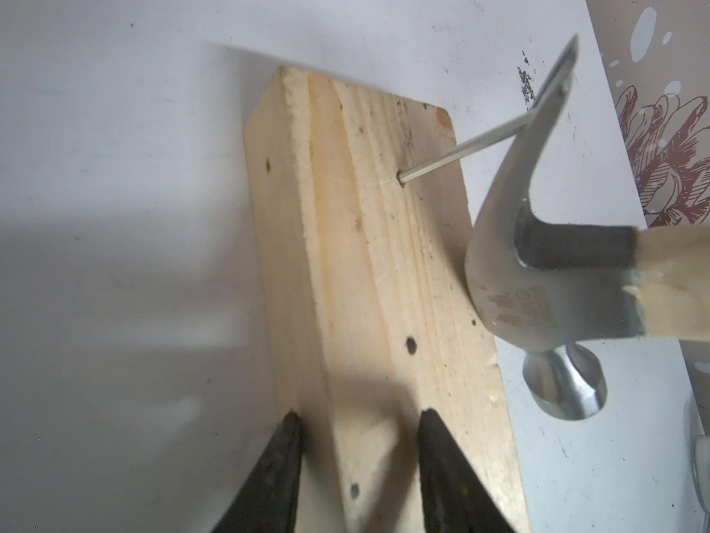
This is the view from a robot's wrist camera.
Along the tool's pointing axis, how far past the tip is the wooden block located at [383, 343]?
About 0.4 inches along the axis.

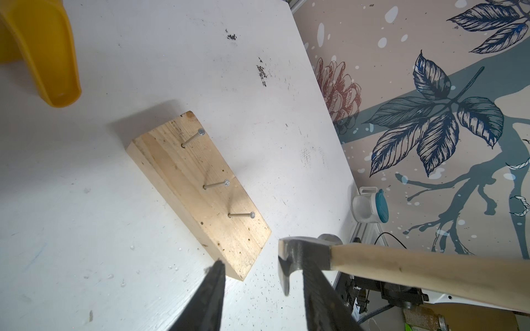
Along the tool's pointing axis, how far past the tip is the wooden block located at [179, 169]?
About 4.9 inches along the axis.

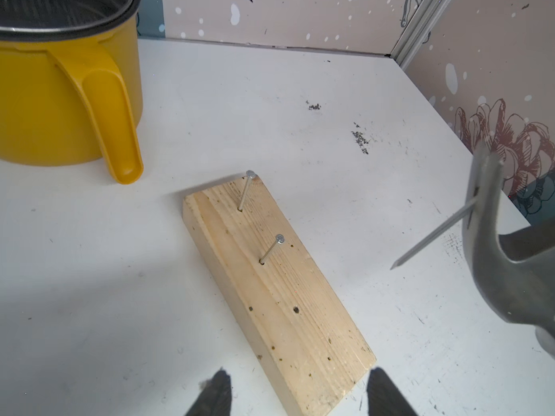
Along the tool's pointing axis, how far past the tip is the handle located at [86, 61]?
About 5.4 inches along the axis.

